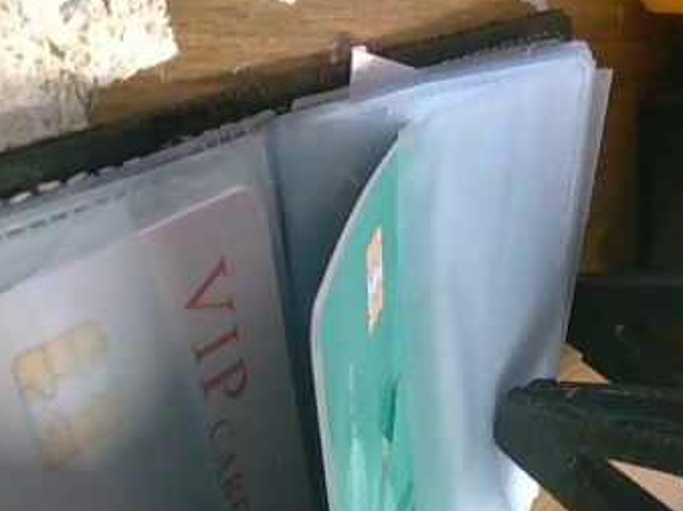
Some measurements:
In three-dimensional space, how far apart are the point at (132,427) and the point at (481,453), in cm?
Somewhere around 8.2cm.
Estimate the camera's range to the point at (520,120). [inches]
Its depth is about 5.0in.
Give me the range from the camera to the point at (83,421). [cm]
Looks like 7.0cm.
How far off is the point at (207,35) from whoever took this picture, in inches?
Looks like 3.4in.
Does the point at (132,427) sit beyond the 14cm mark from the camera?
nope
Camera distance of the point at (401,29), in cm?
Depth: 11.6cm.
